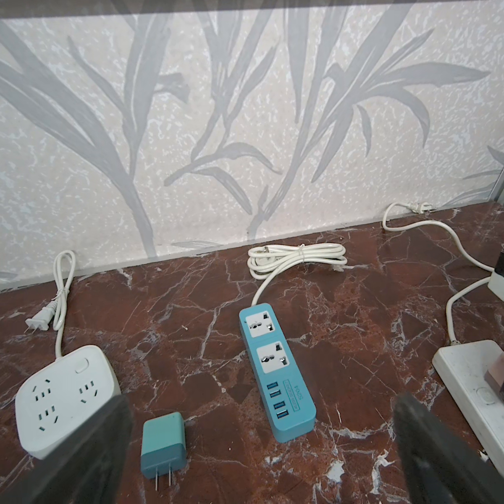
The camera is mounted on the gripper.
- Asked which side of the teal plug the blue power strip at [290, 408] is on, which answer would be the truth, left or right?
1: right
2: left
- 1
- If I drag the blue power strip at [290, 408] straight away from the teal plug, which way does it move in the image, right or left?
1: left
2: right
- 2
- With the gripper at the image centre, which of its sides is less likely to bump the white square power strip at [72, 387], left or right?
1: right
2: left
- 1
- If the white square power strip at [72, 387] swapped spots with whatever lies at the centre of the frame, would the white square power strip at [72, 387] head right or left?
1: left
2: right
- 2
